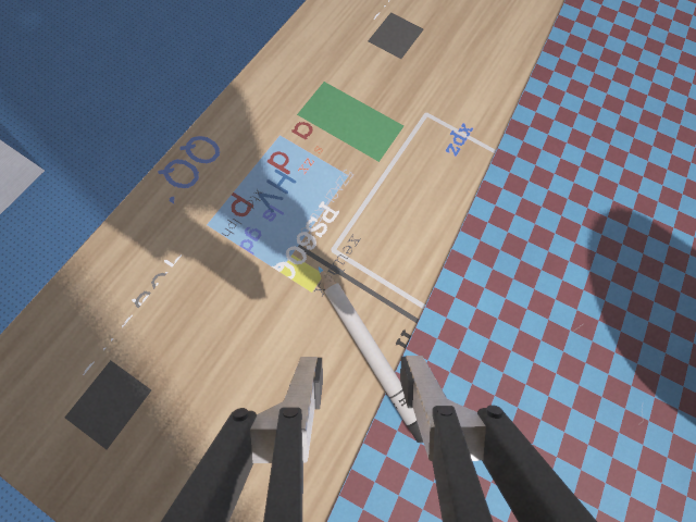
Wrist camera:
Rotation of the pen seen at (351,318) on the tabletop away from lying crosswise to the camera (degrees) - 58°
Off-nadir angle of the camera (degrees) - 17°
